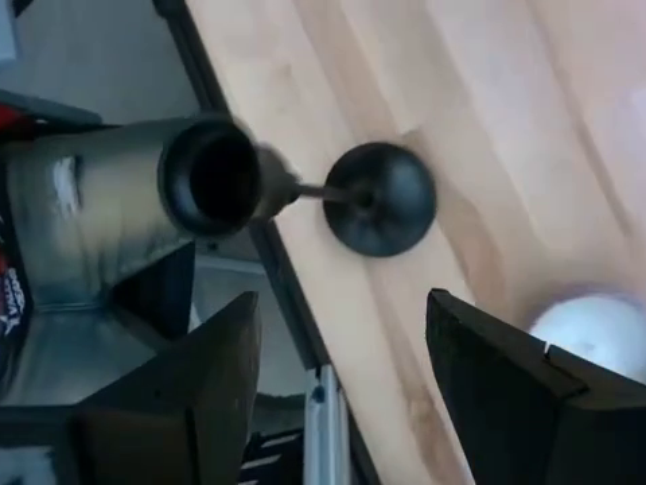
est. distance the surface at [10, 271] to the surface at [148, 28] = 1.025 m
lens-to-surface at [10, 271] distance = 0.579 m
z offset the surface at [154, 76] from the surface at [545, 139] = 1.093 m
depth of the surface at [369, 33] = 0.263 m
Euclidean distance the surface at [369, 33] to the surface at [545, 139] = 0.119 m
